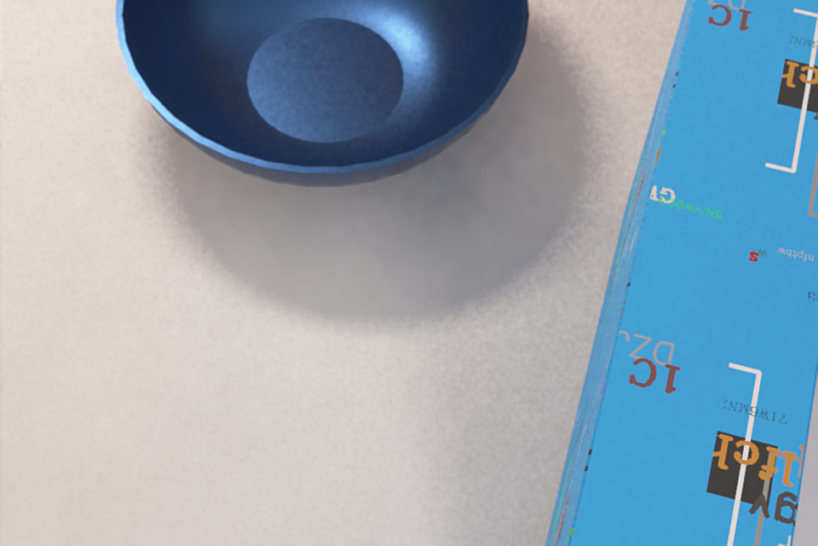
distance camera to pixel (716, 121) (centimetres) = 45.3
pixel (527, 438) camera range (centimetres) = 60.8
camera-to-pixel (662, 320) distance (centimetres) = 41.7
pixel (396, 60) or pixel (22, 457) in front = pixel (22, 457)
